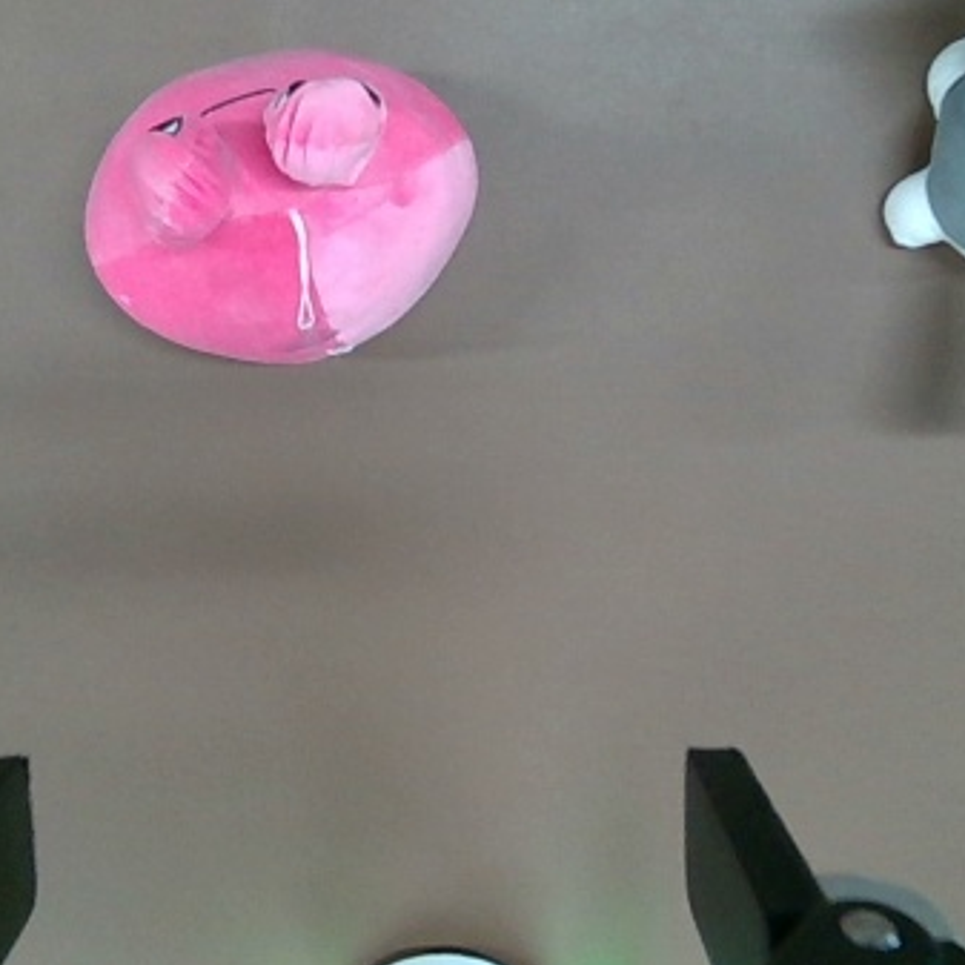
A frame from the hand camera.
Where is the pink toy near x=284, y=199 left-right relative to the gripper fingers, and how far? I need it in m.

0.048 m left

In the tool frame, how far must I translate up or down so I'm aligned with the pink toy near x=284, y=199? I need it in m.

0.095 m up

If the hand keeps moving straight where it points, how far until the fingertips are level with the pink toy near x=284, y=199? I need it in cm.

31.5 cm

